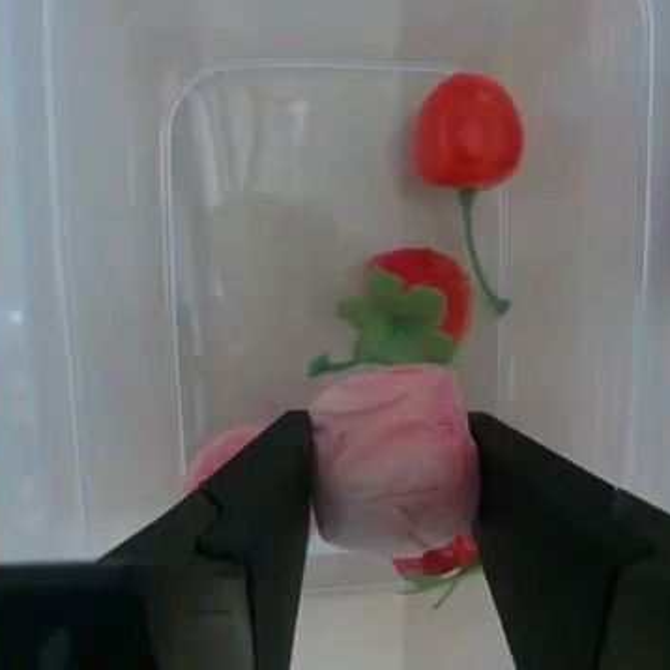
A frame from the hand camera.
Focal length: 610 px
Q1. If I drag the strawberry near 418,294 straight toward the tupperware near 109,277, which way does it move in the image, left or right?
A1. Left

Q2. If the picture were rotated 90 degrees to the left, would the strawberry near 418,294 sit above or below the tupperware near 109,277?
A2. Above

